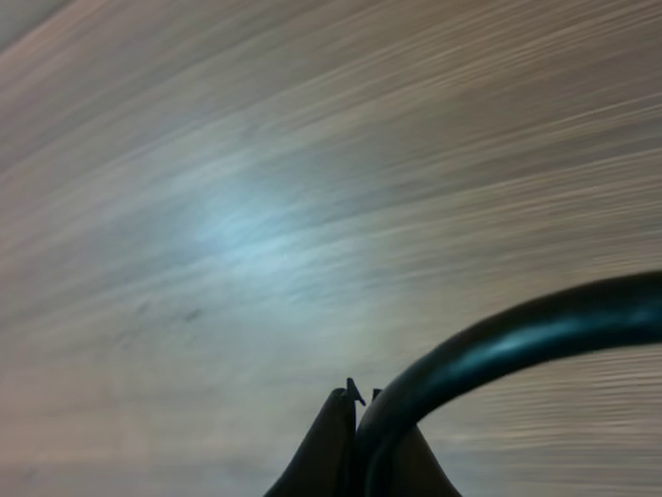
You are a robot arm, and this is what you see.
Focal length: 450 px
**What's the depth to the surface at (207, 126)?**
The camera is separated from the surface at (207, 126) by 328 mm.

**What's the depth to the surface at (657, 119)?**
The camera is separated from the surface at (657, 119) by 203 mm.

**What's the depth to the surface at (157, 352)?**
The camera is separated from the surface at (157, 352) by 372 mm.

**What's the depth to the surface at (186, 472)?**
The camera is separated from the surface at (186, 472) by 371 mm.

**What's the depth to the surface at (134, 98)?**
The camera is separated from the surface at (134, 98) by 357 mm.

